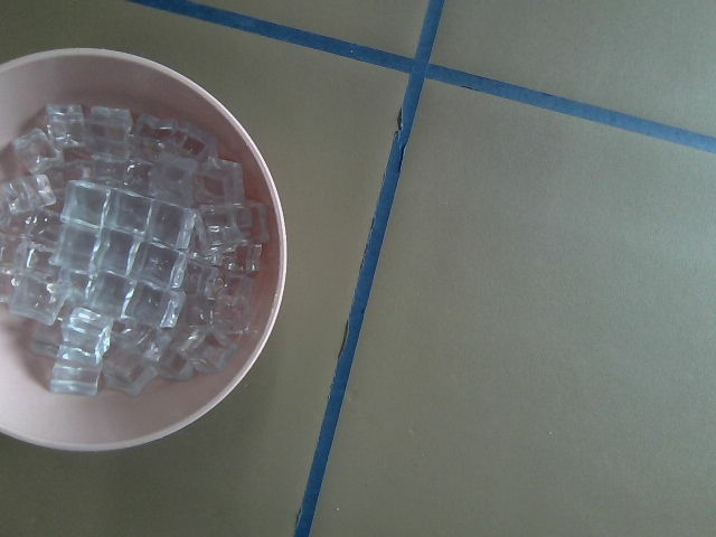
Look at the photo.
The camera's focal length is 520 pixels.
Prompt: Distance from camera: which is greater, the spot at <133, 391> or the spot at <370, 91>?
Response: I think the spot at <370, 91>.

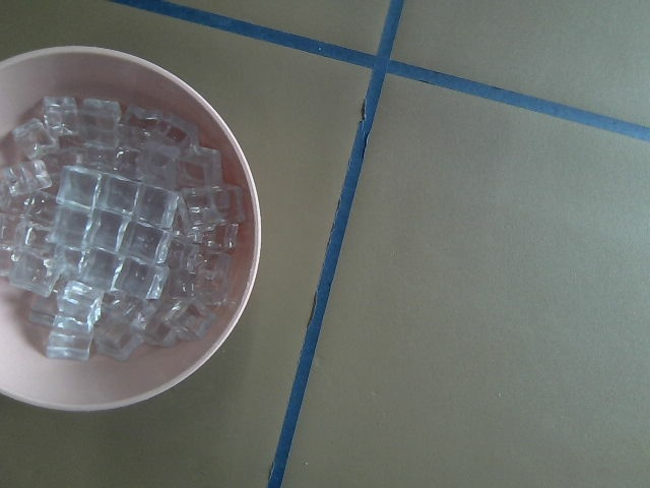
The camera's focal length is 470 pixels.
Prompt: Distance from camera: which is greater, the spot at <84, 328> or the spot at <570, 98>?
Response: I think the spot at <570, 98>.

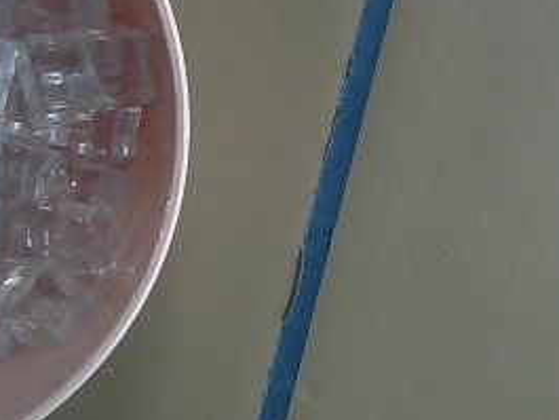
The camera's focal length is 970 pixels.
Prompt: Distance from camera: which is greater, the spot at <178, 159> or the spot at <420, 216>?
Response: I think the spot at <420, 216>.

